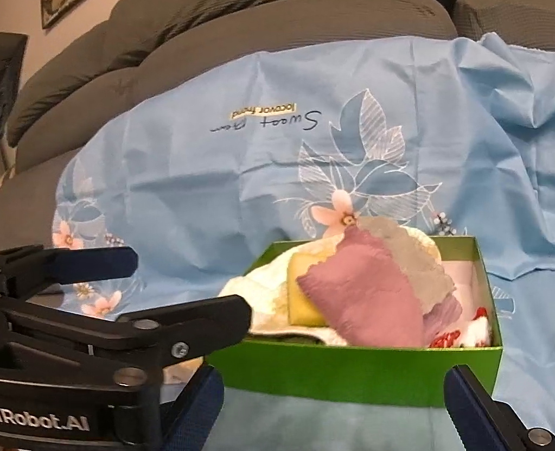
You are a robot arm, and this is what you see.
Which is farther from the spot the photo was taken from, point (490, 417) or point (366, 443)? -> Point (366, 443).
In the actual world, point (264, 77) is how far from point (108, 74) (centimeters)? No need to be exact. -> 57 cm.
At what distance from the camera does point (491, 154) appear (centimeters)? No need to be exact. -> 37 cm.
Is point (197, 210) farther from the camera than point (548, 386)? Yes or no? -> Yes.
Can you tell how far point (264, 77) is from the camera (centimeters)? No need to be exact. -> 48 cm.
need distance point (366, 443) to point (197, 210)
Use centimeters. No need to be exact. -> 40 cm.
